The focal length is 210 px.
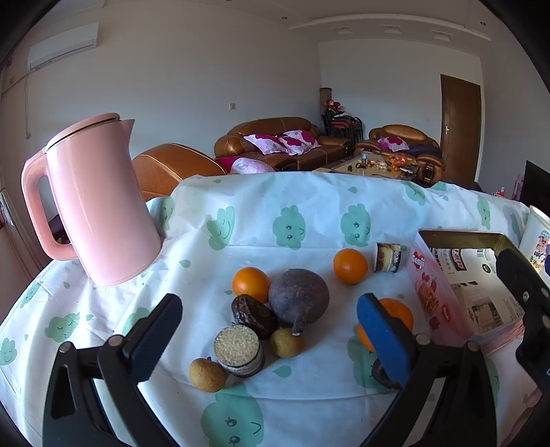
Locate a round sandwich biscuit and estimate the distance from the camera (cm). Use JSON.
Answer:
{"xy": [239, 350], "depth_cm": 12.8}

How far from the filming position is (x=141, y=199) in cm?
25.8

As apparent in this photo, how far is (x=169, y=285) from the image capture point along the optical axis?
0.664 feet

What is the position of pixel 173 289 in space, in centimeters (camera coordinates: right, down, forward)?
(-9.9, 5.6, 19.8)

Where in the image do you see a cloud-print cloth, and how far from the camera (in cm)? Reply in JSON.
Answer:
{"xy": [309, 206], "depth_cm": 29.2}

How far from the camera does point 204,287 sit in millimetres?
214

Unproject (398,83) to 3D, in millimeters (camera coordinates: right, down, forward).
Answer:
(2504, -2927, 2665)

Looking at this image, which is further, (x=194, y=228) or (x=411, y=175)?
(x=411, y=175)

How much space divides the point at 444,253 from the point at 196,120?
2.630 m

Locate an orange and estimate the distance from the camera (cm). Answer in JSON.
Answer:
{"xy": [251, 283], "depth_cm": 18.7}

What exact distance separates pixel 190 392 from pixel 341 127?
420.8 cm

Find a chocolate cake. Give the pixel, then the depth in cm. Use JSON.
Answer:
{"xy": [250, 367], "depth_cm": 12.4}

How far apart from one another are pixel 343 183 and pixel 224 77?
2.820 m

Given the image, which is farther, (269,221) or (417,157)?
(417,157)

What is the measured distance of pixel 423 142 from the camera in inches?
105.26

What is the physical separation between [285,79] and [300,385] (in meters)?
3.983

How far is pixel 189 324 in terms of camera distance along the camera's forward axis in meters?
0.175

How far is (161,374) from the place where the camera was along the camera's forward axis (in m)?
0.126

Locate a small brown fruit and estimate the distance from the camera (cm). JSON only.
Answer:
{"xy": [286, 342], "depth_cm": 13.8}

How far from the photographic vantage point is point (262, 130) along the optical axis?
2.601m

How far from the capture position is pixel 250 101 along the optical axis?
260.3cm

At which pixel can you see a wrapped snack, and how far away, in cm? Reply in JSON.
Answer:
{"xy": [387, 257], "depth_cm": 20.0}
